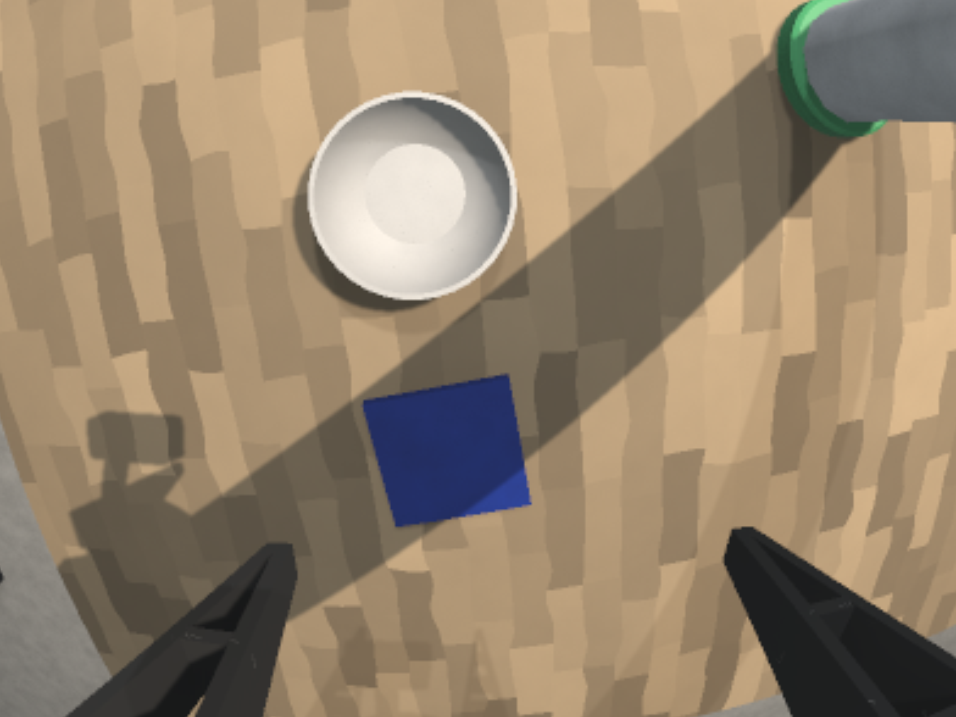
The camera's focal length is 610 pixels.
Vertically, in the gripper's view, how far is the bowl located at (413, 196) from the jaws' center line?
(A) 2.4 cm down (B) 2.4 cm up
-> B
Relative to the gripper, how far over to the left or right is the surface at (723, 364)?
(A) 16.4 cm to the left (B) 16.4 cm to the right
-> B
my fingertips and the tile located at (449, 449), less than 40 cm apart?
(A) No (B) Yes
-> B
